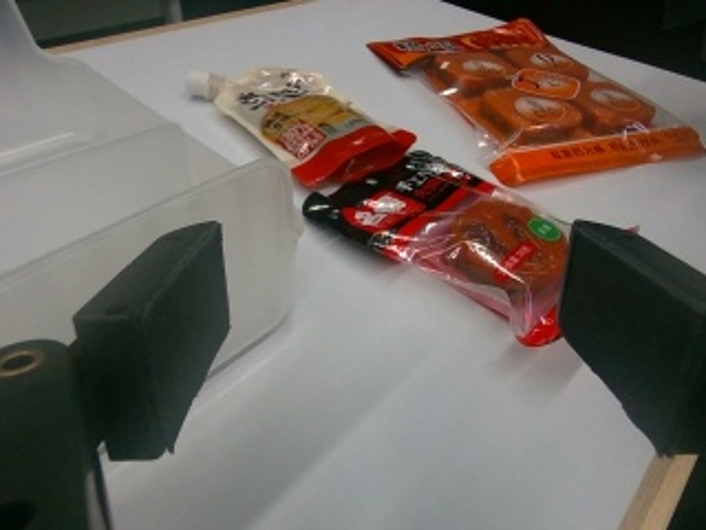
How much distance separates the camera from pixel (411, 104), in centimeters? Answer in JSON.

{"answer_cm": 38.8}

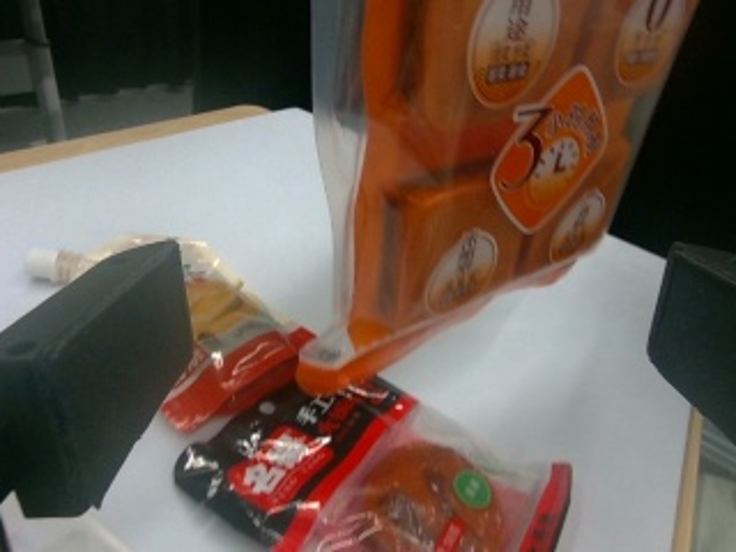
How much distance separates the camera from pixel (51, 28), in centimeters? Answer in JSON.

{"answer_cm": 195.5}

